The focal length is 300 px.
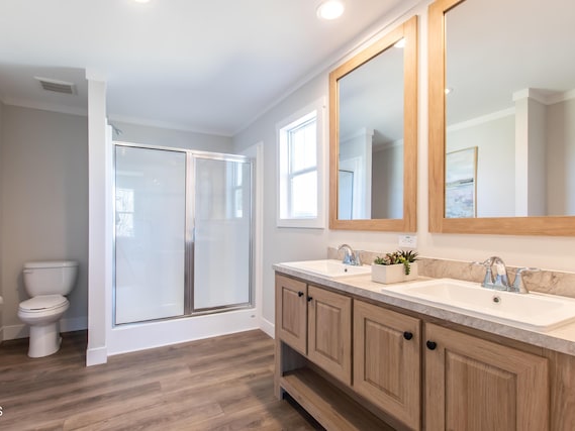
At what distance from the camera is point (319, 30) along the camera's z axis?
201 centimetres

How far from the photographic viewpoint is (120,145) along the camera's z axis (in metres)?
2.89

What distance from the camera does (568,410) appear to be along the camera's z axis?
83cm

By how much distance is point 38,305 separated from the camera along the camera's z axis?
2.50m

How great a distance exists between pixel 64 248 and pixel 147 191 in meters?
1.11

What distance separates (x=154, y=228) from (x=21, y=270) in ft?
4.53

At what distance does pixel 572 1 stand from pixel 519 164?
2.06 feet

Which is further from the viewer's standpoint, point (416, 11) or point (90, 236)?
point (90, 236)

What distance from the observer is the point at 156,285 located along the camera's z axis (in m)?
3.21

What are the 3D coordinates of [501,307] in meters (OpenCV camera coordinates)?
(0.87, 0.37, 1.28)

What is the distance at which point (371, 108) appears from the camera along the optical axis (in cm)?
211

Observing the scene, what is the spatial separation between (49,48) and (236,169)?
77.0 inches

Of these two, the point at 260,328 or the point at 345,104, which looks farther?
the point at 260,328

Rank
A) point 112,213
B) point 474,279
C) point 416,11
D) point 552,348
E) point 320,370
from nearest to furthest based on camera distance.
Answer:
point 552,348
point 474,279
point 416,11
point 320,370
point 112,213

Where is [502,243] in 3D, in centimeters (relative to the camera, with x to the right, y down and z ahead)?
(96, 13, 142)

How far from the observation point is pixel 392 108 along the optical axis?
1.95m

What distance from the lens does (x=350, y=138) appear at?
7.36ft

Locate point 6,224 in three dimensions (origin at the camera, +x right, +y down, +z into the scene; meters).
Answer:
(-2.84, 0.09, 2.93)

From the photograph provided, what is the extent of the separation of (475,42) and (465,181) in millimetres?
668

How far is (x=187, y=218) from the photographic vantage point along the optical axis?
3.21m

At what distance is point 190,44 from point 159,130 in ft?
6.37

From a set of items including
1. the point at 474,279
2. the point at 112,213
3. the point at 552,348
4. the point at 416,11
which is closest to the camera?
the point at 552,348

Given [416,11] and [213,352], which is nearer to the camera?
[416,11]
